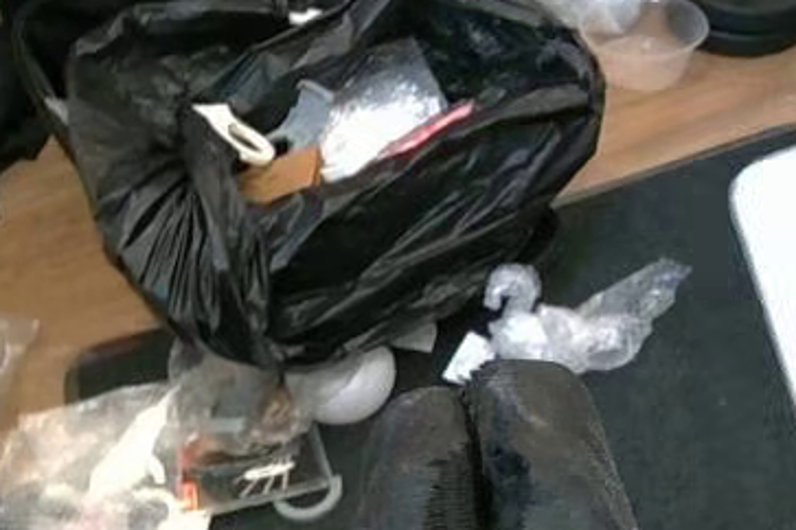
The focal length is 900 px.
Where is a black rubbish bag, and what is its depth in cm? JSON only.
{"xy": [321, 274], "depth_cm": 79.8}
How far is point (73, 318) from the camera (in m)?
0.970
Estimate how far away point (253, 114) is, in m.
0.933
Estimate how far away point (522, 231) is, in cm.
87.2
